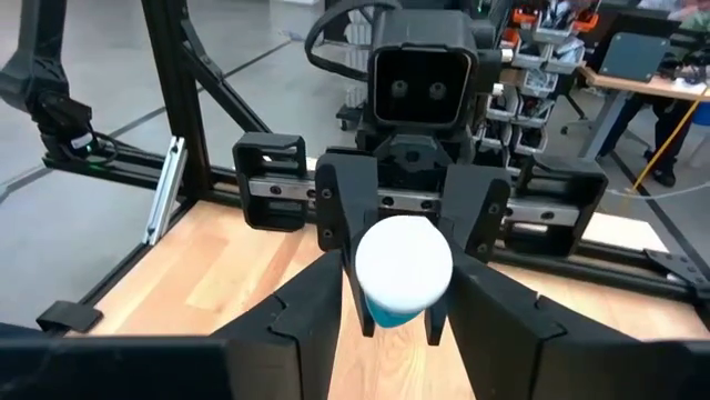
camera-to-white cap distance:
8.0 cm
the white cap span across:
2.2 cm
